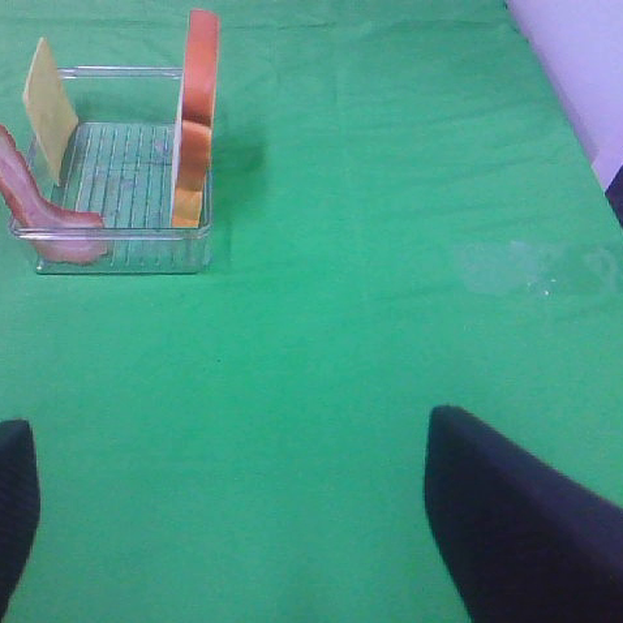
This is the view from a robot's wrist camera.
**fingertips—the bacon strip at (5, 163) distance?
a: 644 mm b: 352 mm**
b

